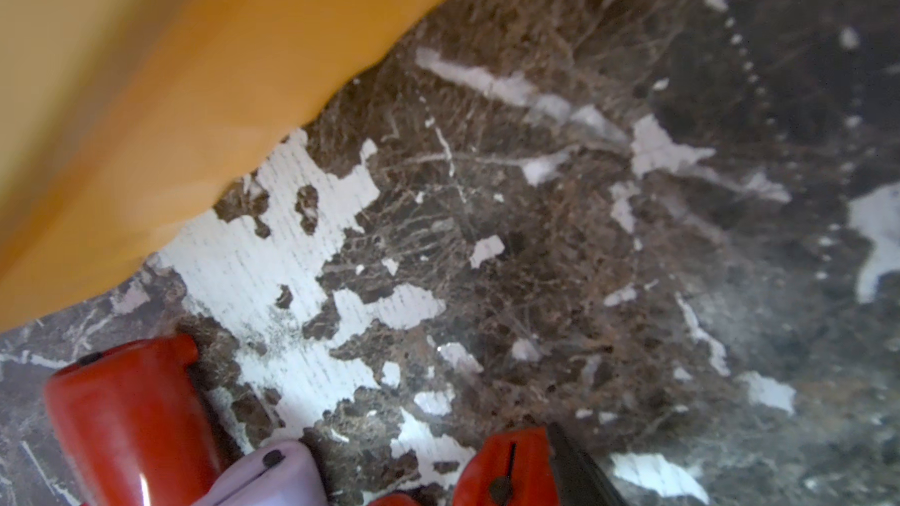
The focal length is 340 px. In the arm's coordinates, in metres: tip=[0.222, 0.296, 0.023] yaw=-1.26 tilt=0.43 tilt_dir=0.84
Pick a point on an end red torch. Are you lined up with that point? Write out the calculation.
End red torch: at (503, 495)
Spot straight below the gripper: (464, 447)
Error right in the image ≈ 0.012 m
Error up in the image ≈ -0.003 m
Image right, in the arm's axes = (cos(yaw), sin(yaw)) = (cos(-1.26), sin(-1.26)) = (0.306, -0.952)
Image up, in the arm's axes = (-sin(yaw), cos(yaw)) = (0.952, 0.306)
Move = error right × image right + error up × image up = 0.012 × (0.306, -0.952) + (-0.003) × (0.952, 0.306) = (0.001, -0.012) m
New position = tip + move = (0.222, 0.296) + (0.001, -0.012) = (0.223, 0.284) m
Distance to move = √(0.001² + (-0.012)²) = 0.012 m
Lined up (within 0.02 m)? 0.012 < 0.02, so yes
